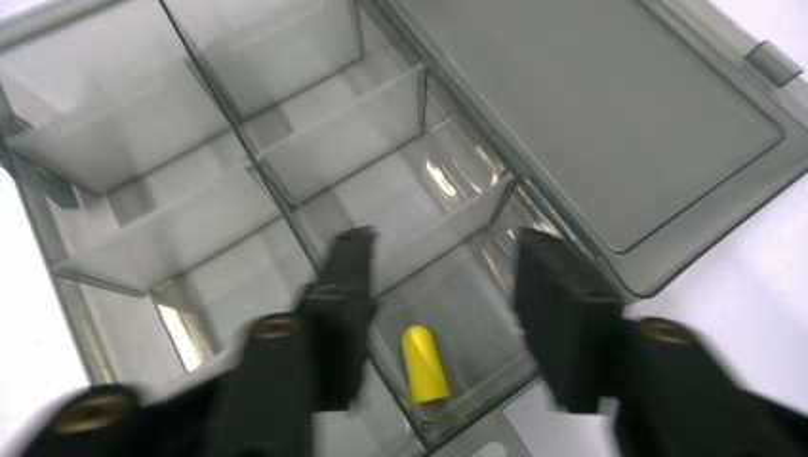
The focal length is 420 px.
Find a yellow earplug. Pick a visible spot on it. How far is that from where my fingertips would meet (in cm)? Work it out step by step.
Where the fingertips would meet: at (436, 252), depth ≈ 11.2 cm
Yellow earplug: at (425, 370), depth ≈ 13.2 cm
Ahead = object depth - fingertip depth = 13.2 - 11.2 = 2.0 cm
Right of the fingertips ≈ -0.2 cm
Down from the fingertips ≈ 3.9 cm
Total distance = √(ahead² + right² + down²) = √(2.0² + (-0.2)² + 3.9²) = 4.4 cm
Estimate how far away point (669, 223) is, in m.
0.154
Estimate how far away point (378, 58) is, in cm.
18.7
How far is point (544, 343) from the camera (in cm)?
8.4
